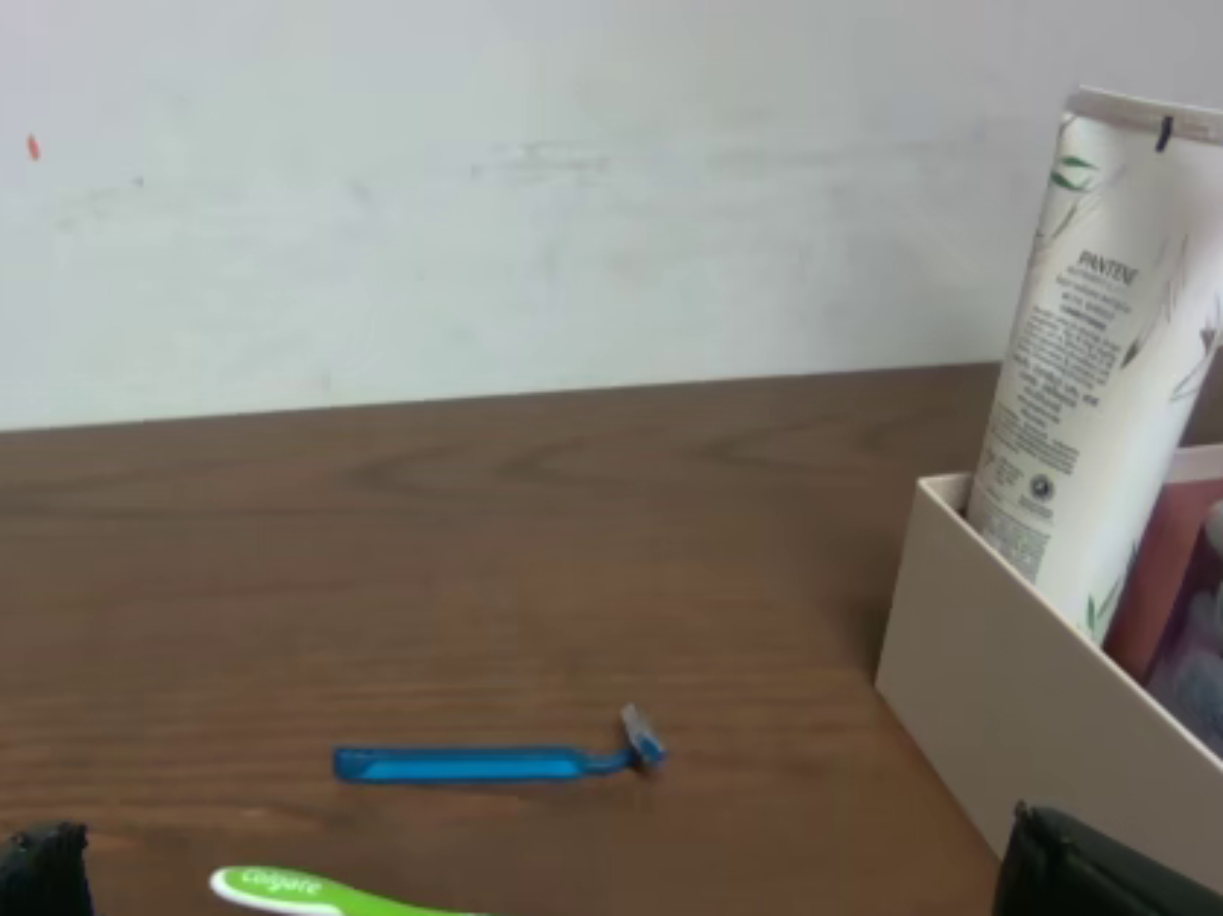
- To slide the tube away from the centre of the photo, which side of it should you push on, left or right?
- Left.
- Which side of the photo is the tube not on, right or left?
- Left.
